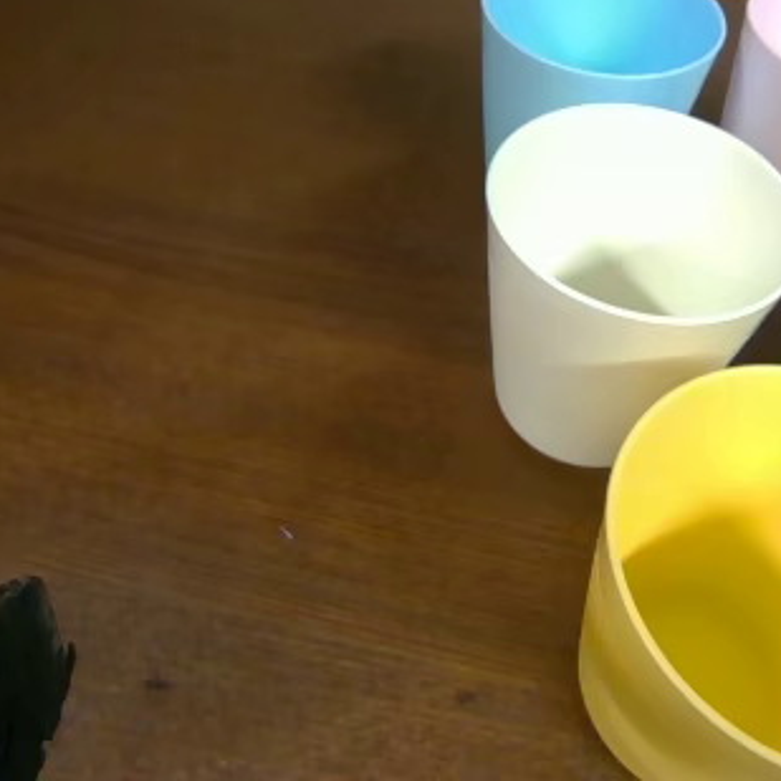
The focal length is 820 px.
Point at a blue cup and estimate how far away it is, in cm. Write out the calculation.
Position in the image: (602, 24)
Opposite edges: (484, 61), (718, 6)
Apparent span = sqrt((718 - 484)^2 + (61 - 6)^2) = 240 px
Actual span ≈ 7.7 cm
Depth = focal length * actual span / apparent span = 820 * 7.7 / 240 = 26.3 cm
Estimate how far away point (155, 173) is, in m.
0.321
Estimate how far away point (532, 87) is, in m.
0.241
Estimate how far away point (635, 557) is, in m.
0.209
